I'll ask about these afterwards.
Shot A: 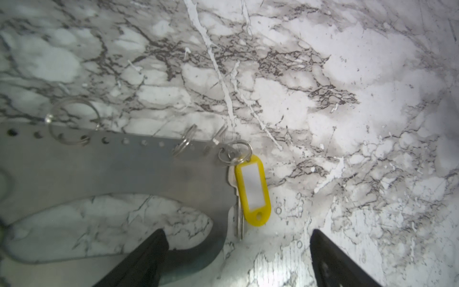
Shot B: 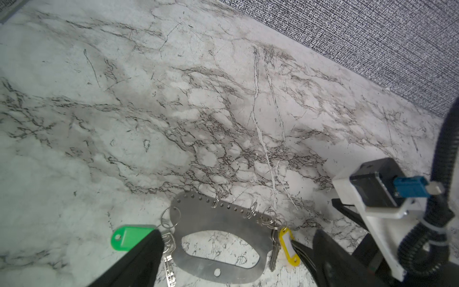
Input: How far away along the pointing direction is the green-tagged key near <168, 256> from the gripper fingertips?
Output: around 2.0 in
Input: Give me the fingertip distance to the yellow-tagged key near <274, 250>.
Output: around 6.4 in
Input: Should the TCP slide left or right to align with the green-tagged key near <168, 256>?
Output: left
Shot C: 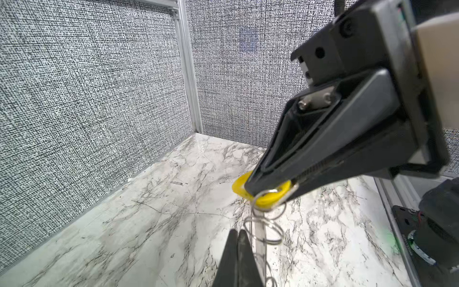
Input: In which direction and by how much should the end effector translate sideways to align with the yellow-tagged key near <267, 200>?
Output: right 0.6 in
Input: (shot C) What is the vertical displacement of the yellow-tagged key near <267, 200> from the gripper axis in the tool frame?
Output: up 1.2 in
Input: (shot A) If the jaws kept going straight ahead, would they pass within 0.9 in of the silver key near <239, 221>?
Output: yes
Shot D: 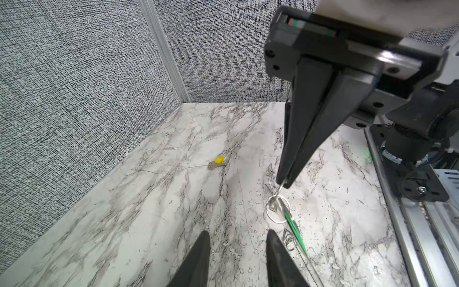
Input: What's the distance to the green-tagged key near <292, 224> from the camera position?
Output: around 11.0 in
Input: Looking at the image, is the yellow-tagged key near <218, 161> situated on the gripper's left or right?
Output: left
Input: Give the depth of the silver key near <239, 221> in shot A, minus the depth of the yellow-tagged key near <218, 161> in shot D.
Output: -12.8 in
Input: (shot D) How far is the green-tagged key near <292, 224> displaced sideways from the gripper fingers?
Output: right 4.0 in
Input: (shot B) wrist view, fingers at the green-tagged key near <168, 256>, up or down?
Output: down
